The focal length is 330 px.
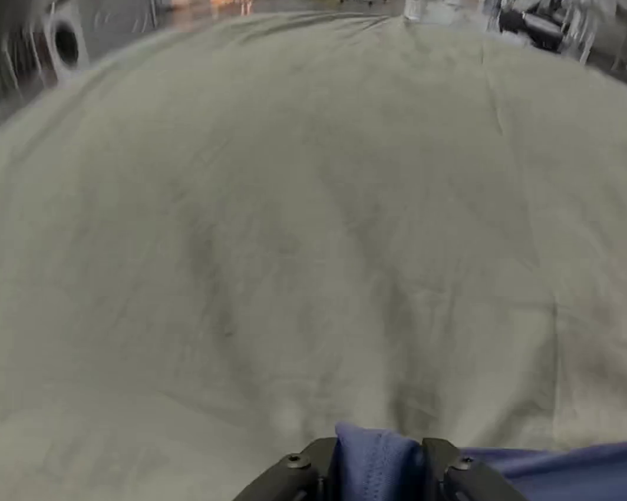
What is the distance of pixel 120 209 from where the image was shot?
188mm

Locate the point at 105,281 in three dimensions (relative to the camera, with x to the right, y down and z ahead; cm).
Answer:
(-10.6, 1.2, 15.1)

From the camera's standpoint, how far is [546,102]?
287mm

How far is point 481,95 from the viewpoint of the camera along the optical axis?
10.97 inches

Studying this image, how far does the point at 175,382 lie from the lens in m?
0.116

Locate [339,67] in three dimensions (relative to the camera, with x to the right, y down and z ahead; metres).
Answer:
(0.020, -0.196, 0.328)

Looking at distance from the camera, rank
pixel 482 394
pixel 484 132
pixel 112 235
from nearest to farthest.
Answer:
pixel 482 394 < pixel 112 235 < pixel 484 132

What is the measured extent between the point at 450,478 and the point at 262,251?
0.117 m

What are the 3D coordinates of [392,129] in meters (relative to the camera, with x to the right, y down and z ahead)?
(0.051, -0.085, 0.222)

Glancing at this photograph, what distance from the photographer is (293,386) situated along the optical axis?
11.3 centimetres

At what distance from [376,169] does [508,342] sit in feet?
0.394

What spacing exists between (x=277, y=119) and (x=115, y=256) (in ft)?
0.486

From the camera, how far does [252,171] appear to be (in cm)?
19.5

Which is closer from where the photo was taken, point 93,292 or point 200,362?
point 200,362

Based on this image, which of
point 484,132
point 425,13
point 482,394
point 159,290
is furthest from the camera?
point 425,13

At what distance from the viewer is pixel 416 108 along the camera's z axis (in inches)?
9.75

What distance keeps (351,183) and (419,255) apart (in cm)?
6.1

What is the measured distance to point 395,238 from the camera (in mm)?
150

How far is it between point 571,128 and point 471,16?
16.732 ft

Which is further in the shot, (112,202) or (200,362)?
(112,202)

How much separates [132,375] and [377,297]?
105 mm

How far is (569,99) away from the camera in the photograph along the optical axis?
308 mm

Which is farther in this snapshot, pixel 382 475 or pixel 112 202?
pixel 112 202
